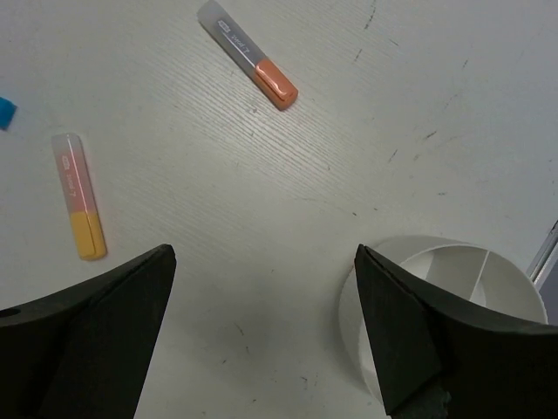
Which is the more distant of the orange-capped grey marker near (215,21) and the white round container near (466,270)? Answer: The orange-capped grey marker
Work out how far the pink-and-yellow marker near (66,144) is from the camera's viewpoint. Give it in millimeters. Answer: About 310 millimeters
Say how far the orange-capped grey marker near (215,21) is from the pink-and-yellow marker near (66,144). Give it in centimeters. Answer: About 17.7 centimeters
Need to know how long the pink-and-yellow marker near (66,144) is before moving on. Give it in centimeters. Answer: About 11.8 centimeters
